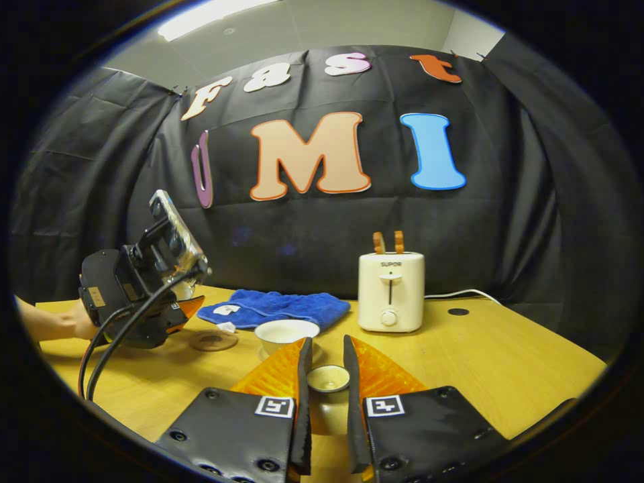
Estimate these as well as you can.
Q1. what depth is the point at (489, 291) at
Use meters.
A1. 0.483

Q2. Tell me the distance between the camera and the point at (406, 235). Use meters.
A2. 0.559

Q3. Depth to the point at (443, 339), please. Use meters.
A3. 0.304

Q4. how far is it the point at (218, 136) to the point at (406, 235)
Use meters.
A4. 0.814

